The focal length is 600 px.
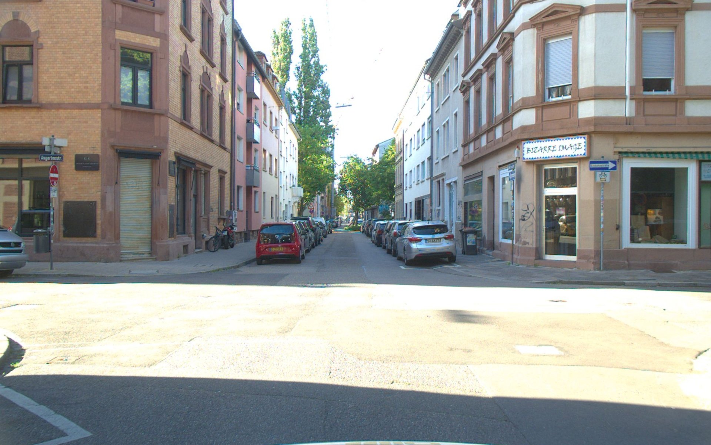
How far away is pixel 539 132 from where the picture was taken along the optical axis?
19.0 m

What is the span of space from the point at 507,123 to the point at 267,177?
2747cm

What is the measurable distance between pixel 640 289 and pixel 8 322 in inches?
490

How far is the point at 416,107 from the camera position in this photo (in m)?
49.7

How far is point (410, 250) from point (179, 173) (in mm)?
9542

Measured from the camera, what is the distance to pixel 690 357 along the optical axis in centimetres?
707

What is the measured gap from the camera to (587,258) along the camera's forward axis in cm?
1797

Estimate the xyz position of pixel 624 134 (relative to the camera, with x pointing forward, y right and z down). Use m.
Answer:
(17.78, 7.81, -2.39)

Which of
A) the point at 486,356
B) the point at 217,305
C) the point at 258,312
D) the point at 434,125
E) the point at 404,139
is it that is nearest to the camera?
the point at 486,356

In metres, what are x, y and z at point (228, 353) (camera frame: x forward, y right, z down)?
(6.89, -1.53, 1.47)

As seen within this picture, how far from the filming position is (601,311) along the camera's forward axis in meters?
10.1

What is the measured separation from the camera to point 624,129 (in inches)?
692

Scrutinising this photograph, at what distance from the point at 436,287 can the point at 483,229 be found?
41.0 ft

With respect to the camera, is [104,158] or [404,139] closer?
[104,158]

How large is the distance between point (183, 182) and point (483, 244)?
496 inches

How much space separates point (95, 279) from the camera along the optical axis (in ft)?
51.5

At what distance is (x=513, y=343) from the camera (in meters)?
7.54

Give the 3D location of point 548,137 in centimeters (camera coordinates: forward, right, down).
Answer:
(1883, 591, -246)

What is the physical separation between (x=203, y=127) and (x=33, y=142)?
799cm

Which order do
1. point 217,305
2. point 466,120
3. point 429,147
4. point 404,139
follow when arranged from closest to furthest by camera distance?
point 217,305 < point 466,120 < point 429,147 < point 404,139

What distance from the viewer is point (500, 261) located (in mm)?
20799

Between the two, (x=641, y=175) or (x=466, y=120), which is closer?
(x=641, y=175)

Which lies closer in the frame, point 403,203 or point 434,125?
point 434,125
